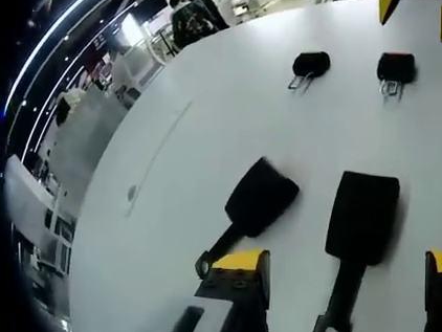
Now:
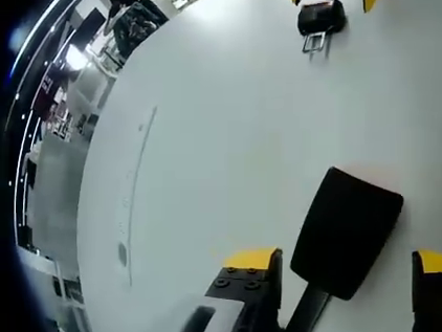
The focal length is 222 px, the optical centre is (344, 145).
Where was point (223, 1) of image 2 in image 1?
[262, 29]
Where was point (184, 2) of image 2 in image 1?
[244, 11]
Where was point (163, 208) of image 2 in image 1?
[174, 165]
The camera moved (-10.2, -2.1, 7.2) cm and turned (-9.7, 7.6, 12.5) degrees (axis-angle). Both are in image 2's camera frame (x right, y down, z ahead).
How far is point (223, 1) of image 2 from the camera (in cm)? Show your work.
Match in image 1: (262, 29)
Lens distortion: too large to triangulate
Depth ≈ 37.6 cm
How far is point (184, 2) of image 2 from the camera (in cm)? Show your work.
Match in image 1: (244, 11)
Lens distortion: too large to triangulate
Depth ≈ 231.8 cm
